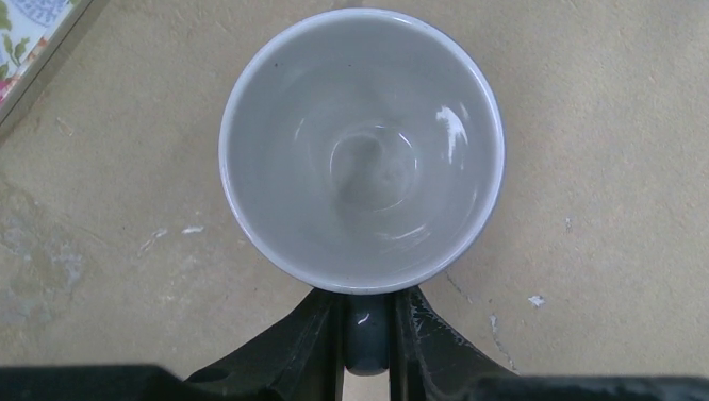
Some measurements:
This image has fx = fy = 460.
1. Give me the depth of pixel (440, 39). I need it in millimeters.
110mm
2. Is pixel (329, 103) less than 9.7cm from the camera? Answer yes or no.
No
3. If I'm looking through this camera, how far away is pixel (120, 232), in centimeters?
21.2cm
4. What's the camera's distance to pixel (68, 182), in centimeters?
21.4cm
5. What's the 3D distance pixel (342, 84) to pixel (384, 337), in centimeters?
7.2cm
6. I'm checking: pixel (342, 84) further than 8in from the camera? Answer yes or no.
No
